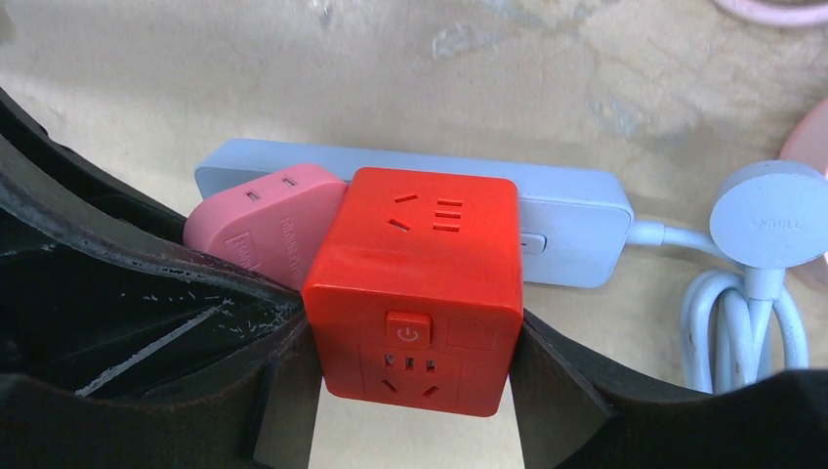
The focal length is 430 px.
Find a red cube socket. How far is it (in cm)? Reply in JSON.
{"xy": [412, 292], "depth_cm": 11.0}
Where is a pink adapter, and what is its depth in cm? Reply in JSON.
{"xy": [257, 225], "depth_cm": 12.9}
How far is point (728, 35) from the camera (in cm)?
17.4
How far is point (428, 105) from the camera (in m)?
0.196
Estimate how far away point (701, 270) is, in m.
0.191
